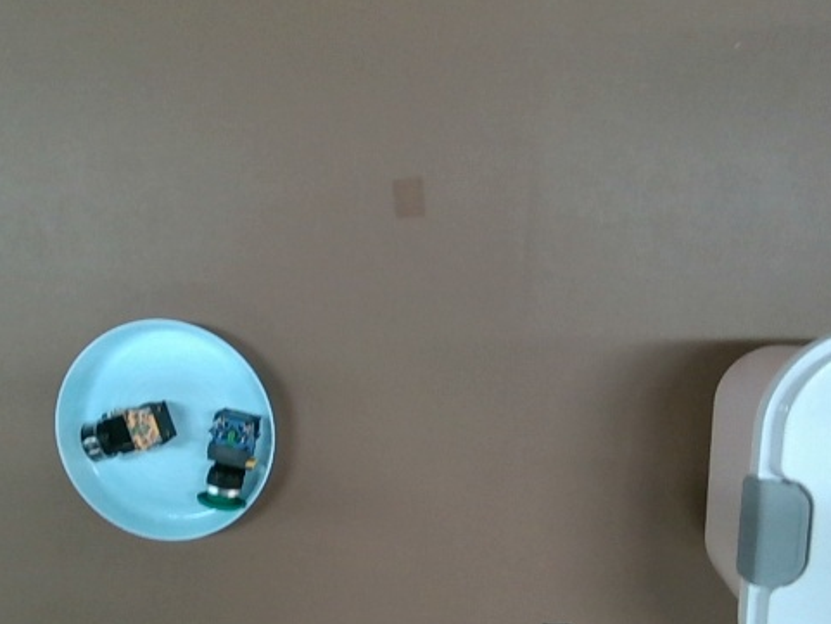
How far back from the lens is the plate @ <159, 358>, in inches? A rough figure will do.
approx. 22 in
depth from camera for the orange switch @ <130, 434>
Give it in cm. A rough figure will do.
approx. 54 cm
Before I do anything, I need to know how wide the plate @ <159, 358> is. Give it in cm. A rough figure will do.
approx. 18 cm
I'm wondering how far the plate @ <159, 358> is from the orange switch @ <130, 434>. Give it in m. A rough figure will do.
approx. 0.07 m
